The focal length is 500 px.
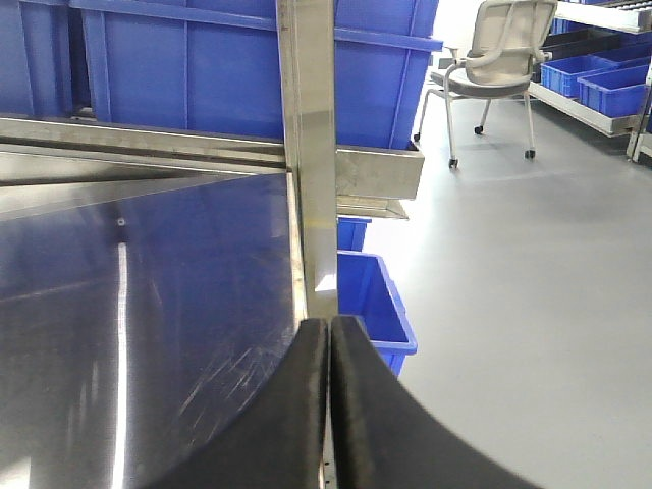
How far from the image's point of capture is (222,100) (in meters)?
0.696

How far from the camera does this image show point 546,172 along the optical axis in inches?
106.99

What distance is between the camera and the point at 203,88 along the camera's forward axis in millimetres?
687

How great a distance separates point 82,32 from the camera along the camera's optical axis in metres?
0.680

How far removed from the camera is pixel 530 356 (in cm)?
148.8

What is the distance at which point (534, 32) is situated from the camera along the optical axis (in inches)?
102.46

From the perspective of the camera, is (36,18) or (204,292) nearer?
(204,292)

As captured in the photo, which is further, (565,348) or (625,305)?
(625,305)

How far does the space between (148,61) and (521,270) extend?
1.604 metres

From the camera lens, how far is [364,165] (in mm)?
706

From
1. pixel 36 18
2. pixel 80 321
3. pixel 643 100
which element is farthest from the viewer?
pixel 643 100

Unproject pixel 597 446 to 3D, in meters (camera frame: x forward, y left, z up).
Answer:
(1.207, -0.648, -0.519)

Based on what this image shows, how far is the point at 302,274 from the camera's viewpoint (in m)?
0.430

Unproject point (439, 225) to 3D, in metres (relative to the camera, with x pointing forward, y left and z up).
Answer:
(2.218, -0.507, 0.011)

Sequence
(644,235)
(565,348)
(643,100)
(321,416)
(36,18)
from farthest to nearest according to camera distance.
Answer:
1. (643,100)
2. (644,235)
3. (565,348)
4. (36,18)
5. (321,416)

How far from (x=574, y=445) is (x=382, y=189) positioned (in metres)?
0.908

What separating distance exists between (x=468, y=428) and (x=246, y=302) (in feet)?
3.464

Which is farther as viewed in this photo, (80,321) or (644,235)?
(644,235)

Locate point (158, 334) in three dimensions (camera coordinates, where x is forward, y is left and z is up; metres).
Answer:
(0.360, 0.117, -0.076)

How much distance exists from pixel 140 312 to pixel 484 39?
8.587 ft

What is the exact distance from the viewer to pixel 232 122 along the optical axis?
28.05 inches

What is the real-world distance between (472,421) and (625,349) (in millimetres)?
576

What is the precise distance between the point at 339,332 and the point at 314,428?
0.034m
